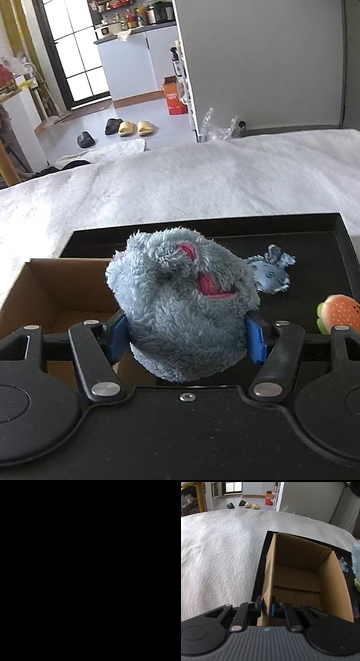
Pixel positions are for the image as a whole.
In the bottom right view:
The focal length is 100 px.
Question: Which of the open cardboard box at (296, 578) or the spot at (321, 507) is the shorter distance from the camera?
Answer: Between the open cardboard box at (296, 578) and the spot at (321, 507), the one that comes first in depth is the open cardboard box at (296, 578).

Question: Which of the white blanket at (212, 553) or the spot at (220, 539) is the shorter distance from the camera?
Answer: Between the white blanket at (212, 553) and the spot at (220, 539), the one that comes first in depth is the white blanket at (212, 553).

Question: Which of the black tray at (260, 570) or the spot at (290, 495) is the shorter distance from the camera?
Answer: Between the black tray at (260, 570) and the spot at (290, 495), the one that comes first in depth is the black tray at (260, 570).

